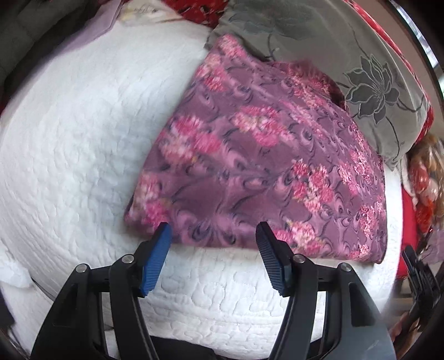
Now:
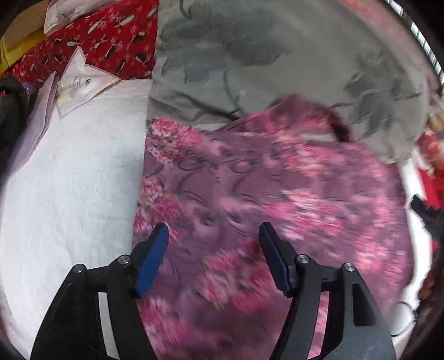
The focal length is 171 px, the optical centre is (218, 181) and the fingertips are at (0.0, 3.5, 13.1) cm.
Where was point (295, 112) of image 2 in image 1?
[308, 70]
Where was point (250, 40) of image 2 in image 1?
[291, 23]
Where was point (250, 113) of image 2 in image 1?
[279, 61]
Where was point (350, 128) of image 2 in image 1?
[345, 102]
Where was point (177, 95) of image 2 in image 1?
[234, 35]
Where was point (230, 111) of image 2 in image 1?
[266, 56]
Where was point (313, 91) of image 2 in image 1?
[323, 66]
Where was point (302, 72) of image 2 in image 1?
[319, 52]
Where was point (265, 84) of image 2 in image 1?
[293, 50]
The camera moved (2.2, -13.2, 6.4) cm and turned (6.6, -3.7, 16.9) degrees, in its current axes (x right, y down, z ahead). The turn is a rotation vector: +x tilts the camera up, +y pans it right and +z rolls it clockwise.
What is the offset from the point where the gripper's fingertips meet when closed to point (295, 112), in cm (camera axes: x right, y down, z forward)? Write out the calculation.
Match in image 1: (308, 70)
Lens distortion: too large to triangulate
Depth ≈ 19.1 cm
Right of the camera ≈ 9.9 cm
Down from the camera ≈ -9.0 cm
From the fingertips = (right, down, depth) - fingertips = (9.9, -9.0, 19.1) - (0.0, 3.5, 13.1) = (9.9, -12.5, 6.0) cm
Would the fingertips close on that exact spot? no
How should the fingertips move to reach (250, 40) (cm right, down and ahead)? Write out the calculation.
Match in image 1: (291, 23)
Lens distortion: too large to triangulate
Depth ≈ 16.5 cm
Right of the camera ≈ 4.3 cm
Down from the camera ≈ -18.6 cm
From the fingertips = (right, down, depth) - fingertips = (4.3, -18.6, 16.5) - (0.0, 3.5, 13.1) = (4.3, -22.1, 3.4) cm
Would the fingertips close on that exact spot? no
